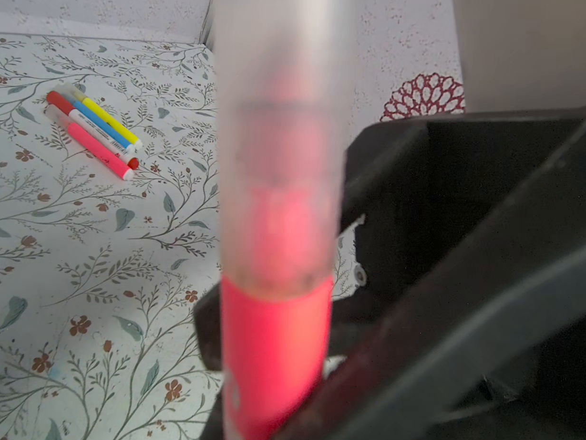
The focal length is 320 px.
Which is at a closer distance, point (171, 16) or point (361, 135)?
point (361, 135)

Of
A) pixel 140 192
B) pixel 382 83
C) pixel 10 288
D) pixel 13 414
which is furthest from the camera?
pixel 382 83

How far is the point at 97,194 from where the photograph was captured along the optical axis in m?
0.353

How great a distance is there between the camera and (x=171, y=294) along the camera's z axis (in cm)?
32.9

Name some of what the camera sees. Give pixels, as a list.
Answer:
- frosted cap [285, 126]

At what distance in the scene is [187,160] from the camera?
469 millimetres

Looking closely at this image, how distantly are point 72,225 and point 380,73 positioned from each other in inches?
23.06

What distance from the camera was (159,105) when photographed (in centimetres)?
51.5

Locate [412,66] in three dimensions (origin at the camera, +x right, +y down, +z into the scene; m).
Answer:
(0.220, -0.269, 0.609)

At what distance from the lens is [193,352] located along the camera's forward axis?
0.305 metres

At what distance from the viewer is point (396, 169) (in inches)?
3.62

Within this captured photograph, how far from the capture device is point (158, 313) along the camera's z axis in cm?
31.0

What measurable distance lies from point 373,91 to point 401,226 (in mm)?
630

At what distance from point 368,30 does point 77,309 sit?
2.107 feet

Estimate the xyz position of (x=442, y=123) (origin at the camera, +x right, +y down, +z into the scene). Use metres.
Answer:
(0.041, -0.025, 0.092)

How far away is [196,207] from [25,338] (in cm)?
22.1

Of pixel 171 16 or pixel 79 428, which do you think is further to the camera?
pixel 171 16

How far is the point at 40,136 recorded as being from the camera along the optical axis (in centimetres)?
36.0
